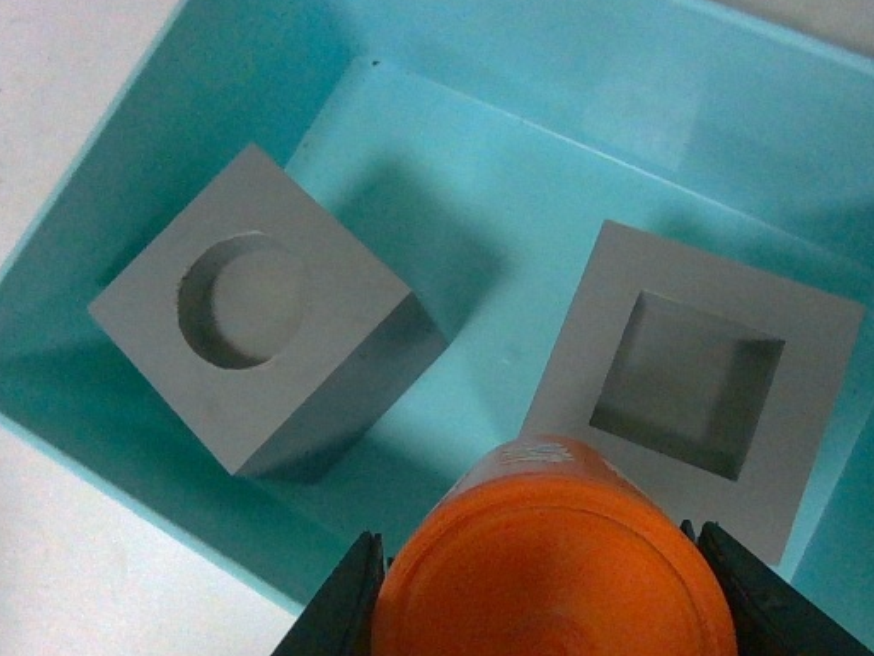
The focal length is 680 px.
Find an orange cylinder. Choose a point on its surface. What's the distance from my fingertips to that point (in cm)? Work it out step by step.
Where the fingertips would meet: pixel (506, 544), depth ≈ 10.0 cm
Orange cylinder: pixel (556, 638), depth ≈ 8.1 cm
Ahead = object depth − fingertip depth = 8.1 − 10.0 = -1.9 cm
Right of the fingertips ≈ 0.5 cm
Down from the fingertips ≈ 0.7 cm
Total distance = √(ahead² + right² + down²) = √((-1.9)² + 0.5² + 0.7²) = 2.1 cm
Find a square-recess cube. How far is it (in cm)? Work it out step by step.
Pixel: (695, 367)
Edge pixels: (557, 342), (822, 435)
Size in pixels = √((822 − 557)² + (435 − 342)²) = 281 px
True size ≈ 8.7 cm
Distance from the camera = focal length × true size ÷ size in pixels = 680 × 8.7 ÷ 281 = 21.1 cm
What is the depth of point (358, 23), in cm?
32.6
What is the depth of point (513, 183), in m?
0.33
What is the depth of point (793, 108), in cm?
23.7
